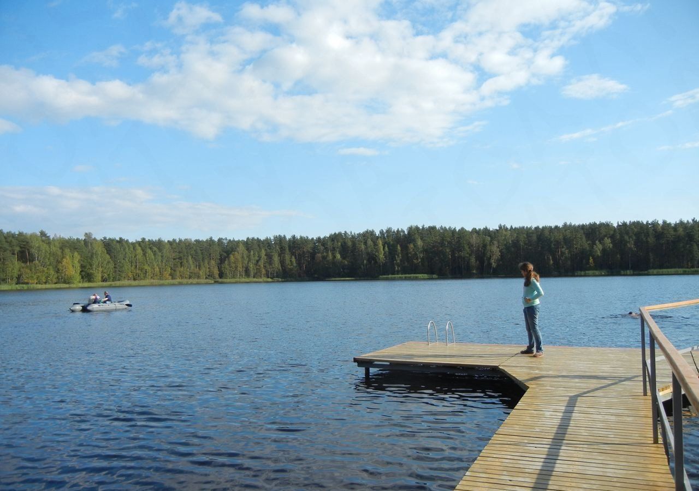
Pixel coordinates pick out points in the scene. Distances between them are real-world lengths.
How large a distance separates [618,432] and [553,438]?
988 millimetres

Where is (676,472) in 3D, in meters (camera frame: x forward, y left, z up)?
(4.54, -2.80, -1.94)

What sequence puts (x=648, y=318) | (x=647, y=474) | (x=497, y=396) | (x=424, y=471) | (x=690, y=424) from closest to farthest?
1. (x=647, y=474)
2. (x=648, y=318)
3. (x=424, y=471)
4. (x=690, y=424)
5. (x=497, y=396)

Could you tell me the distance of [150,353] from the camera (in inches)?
913

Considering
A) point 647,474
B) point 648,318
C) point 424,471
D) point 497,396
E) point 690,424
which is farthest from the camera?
point 497,396

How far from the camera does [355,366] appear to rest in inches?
735

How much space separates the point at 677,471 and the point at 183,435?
384 inches

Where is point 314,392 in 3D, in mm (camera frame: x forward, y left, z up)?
(14891, 990, -4139)

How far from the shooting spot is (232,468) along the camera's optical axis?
9.52 meters

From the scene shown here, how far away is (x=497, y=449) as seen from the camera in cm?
750

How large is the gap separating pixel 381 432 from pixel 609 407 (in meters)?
4.45

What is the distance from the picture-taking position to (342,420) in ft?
39.8

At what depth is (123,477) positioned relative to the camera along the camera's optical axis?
9359mm

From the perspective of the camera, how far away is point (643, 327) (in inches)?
356

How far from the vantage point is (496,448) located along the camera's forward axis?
7.54 metres

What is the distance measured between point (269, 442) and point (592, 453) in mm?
6238

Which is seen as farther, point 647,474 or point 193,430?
point 193,430

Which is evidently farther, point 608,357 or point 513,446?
point 608,357

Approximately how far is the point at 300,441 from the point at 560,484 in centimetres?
587

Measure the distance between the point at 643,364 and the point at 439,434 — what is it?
4096 millimetres

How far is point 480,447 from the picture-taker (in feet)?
32.8

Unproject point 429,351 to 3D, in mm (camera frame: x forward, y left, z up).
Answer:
(16719, -2526, -3336)
